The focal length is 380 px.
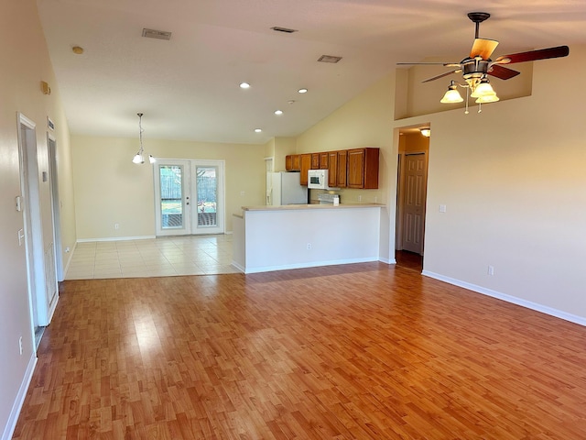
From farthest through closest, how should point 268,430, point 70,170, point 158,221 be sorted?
point 158,221, point 70,170, point 268,430

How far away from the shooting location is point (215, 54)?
502 centimetres

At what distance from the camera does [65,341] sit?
11.3ft

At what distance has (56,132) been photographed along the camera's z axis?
5344 millimetres

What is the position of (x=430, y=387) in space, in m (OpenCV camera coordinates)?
(1.00, 1.21, 2.75)

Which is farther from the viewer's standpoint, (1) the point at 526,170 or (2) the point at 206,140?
(2) the point at 206,140

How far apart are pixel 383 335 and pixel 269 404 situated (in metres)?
1.53

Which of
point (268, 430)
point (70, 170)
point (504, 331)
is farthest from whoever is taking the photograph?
point (70, 170)

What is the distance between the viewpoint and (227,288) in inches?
203

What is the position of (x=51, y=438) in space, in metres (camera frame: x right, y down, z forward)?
(-1.38, 1.25, 2.17)

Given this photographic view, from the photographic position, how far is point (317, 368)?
3.01 metres

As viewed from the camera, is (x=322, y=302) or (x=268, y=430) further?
(x=322, y=302)

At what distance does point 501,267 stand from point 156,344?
13.5ft

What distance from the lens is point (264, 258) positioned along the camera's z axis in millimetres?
6039

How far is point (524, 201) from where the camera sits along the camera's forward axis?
4449mm

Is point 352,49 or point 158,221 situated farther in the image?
point 158,221

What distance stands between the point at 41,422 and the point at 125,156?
7.56 meters

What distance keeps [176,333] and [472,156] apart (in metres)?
4.25

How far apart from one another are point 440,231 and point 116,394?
184 inches

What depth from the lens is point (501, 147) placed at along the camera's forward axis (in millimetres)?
4676

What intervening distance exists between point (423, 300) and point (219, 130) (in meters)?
6.01

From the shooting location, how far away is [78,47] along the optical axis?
4.54 meters

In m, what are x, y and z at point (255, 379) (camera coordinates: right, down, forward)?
(-0.28, 1.19, 2.83)
